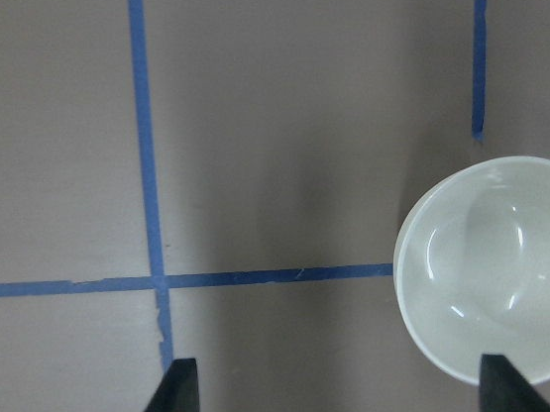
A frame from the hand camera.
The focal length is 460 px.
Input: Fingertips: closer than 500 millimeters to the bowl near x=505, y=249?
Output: Yes
